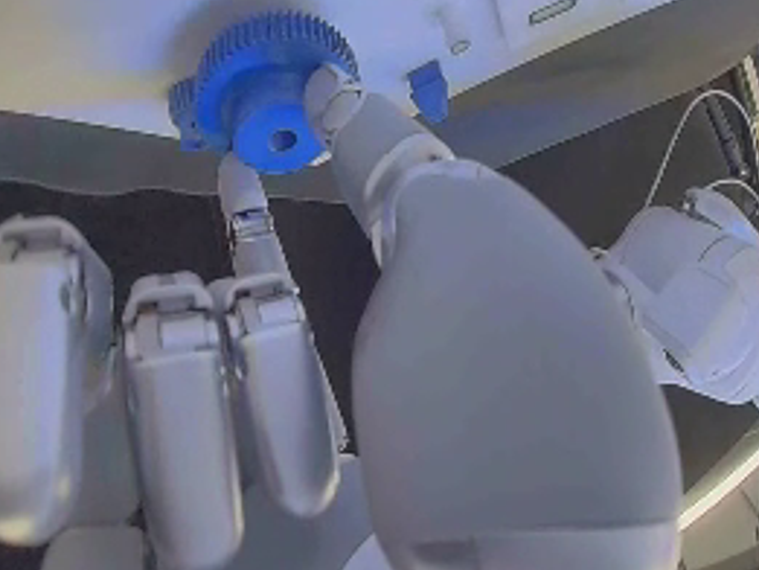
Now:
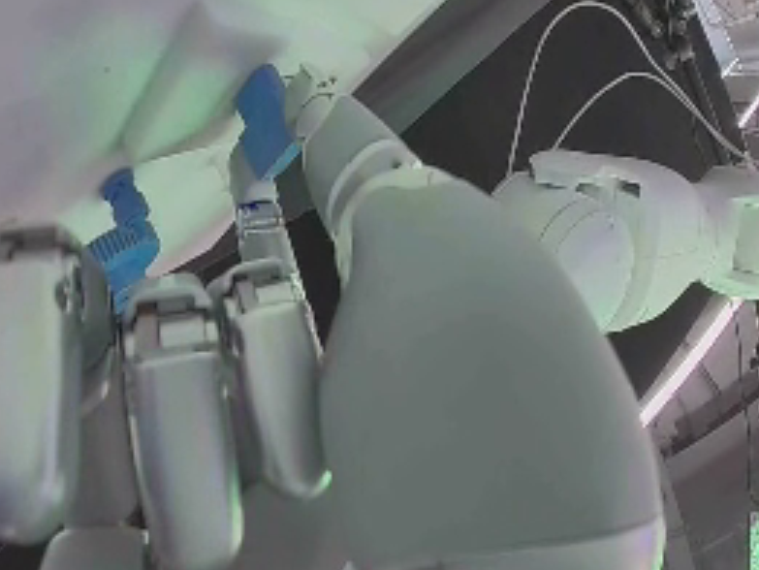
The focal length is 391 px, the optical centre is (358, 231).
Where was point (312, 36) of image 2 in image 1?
out of view
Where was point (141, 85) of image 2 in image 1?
out of view
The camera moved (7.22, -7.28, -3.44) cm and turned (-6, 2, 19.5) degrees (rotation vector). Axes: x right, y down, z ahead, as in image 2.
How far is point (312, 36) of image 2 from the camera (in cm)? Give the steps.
In image 1: out of view, so can't triangulate
Depth: about 14.7 cm
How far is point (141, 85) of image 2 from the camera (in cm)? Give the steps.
In image 1: out of view, so can't triangulate
Depth: about 10.0 cm
